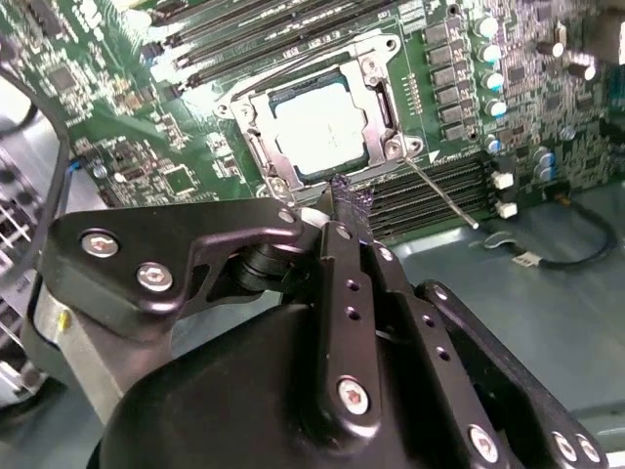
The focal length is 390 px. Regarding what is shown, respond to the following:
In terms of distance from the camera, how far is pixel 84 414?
0.235 meters

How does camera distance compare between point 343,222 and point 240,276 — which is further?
point 343,222

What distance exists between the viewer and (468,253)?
0.233 metres

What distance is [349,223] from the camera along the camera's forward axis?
131mm

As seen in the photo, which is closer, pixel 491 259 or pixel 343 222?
pixel 343 222

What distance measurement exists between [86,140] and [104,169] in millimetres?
19

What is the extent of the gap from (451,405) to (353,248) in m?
0.051

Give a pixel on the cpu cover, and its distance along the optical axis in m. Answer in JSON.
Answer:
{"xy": [381, 98], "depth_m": 0.203}

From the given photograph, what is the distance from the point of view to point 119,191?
0.789 feet

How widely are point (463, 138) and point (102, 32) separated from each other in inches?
7.78

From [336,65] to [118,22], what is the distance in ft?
0.362

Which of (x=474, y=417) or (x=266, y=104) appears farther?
(x=266, y=104)

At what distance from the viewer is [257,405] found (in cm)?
6.2

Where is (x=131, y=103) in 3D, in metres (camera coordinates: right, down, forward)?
(-0.097, -0.070, 0.209)

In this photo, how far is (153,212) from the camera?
86 millimetres

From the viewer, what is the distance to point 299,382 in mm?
69

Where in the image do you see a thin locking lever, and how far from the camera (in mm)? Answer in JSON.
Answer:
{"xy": [441, 191], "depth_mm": 229}

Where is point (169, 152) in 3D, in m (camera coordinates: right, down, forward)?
(-0.083, -0.047, 0.226)

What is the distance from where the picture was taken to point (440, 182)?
229 millimetres
